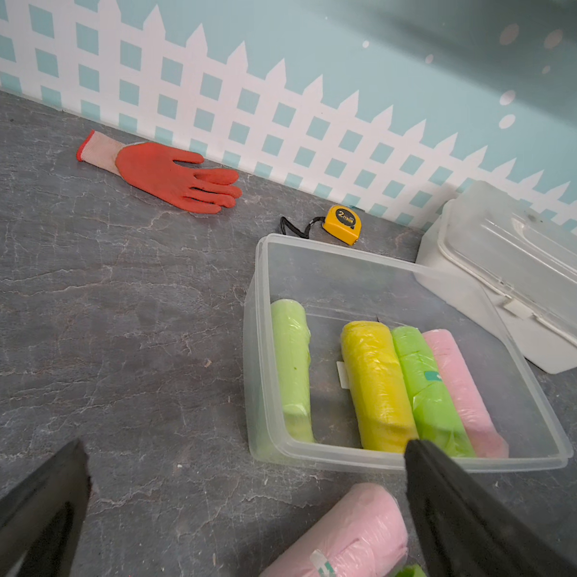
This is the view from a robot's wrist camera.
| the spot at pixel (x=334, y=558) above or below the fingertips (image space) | below |
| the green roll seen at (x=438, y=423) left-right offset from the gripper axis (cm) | 19 to the right |
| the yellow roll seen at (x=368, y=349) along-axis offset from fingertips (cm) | 21 |
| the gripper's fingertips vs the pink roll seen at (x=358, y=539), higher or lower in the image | higher |
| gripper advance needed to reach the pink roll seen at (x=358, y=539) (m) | 0.07 |
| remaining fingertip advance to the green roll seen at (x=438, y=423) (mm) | 161 |
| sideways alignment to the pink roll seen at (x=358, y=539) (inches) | 3 to the right |
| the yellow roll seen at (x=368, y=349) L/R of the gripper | right |
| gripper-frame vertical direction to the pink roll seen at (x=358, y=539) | down |
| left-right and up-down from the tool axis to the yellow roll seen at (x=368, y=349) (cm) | 13 to the right and 13 down |
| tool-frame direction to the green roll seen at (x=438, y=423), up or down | down |
